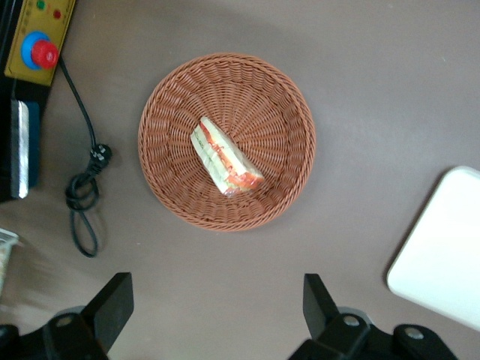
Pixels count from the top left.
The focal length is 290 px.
Input: how far left-right is the round reddish-brown basket seen at (169, 198) relative to the hand
Roughly is fine.
Output: 11 centimeters to the left
Input: In 3D, how far are the fingertips from the sandwich seen at (226, 157)? Roughly is fine.
Output: 28 centimeters
Input: how much further forward from the gripper tips to the round reddish-brown basket seen at (169, 198)
Roughly is fine.
Output: 34 centimeters
